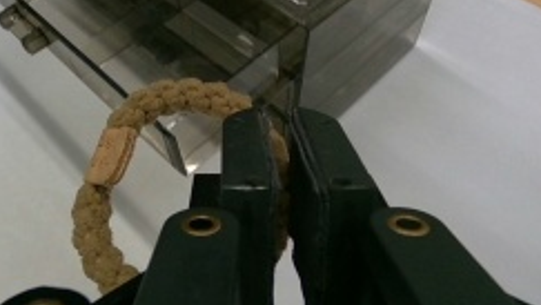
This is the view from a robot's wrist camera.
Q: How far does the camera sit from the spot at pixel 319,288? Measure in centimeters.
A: Approximately 8.2 centimeters.
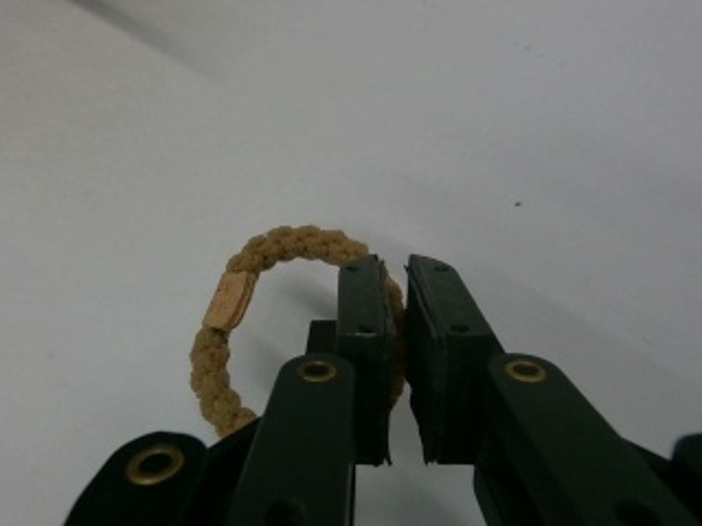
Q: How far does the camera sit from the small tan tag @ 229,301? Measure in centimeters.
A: Approximately 10.3 centimeters.
